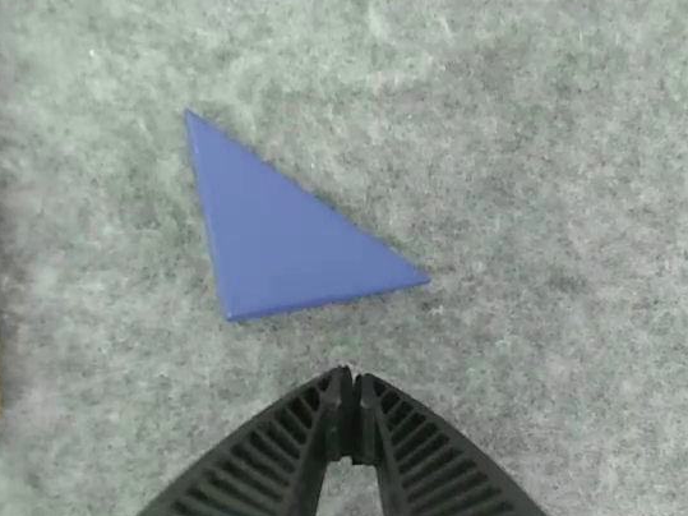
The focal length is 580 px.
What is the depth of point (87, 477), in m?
0.127
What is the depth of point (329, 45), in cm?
14.3
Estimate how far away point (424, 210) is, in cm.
14.4
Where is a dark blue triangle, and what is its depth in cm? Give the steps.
Position in the image: (275, 239)
Opposite edges: (225, 315), (309, 193)
Size in the image = √((309 − 225)² + (315 − 193)²) = 148 px
Real size ≈ 3.3 cm
Depth = focal length × real size / size in the image = 580 × 3.3 / 148 = 12.9 cm
